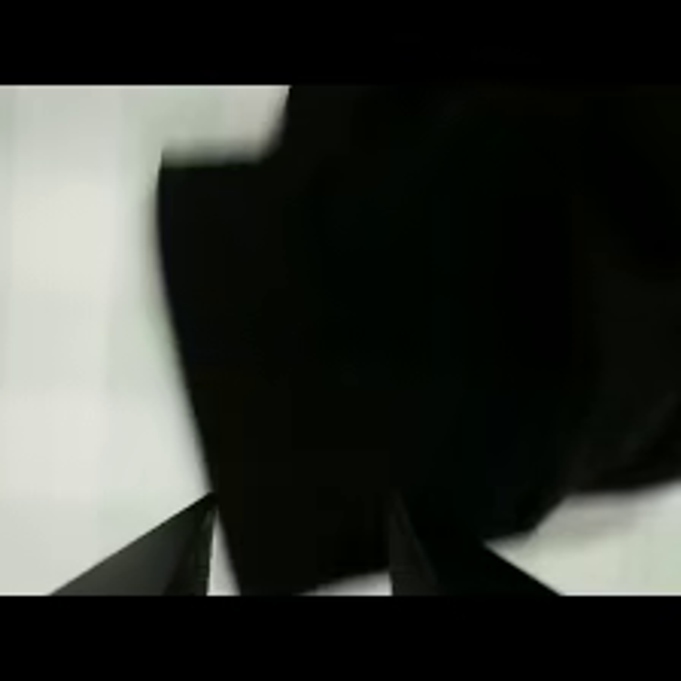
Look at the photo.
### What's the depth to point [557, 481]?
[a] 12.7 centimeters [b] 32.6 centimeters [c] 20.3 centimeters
b

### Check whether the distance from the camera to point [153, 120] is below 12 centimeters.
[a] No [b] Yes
a

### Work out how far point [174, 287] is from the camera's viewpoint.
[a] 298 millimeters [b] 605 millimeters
a

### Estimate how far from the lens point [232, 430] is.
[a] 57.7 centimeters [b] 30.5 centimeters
b

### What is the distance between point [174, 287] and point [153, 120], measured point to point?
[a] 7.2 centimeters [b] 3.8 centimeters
a

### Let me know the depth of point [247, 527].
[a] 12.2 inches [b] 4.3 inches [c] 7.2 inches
a

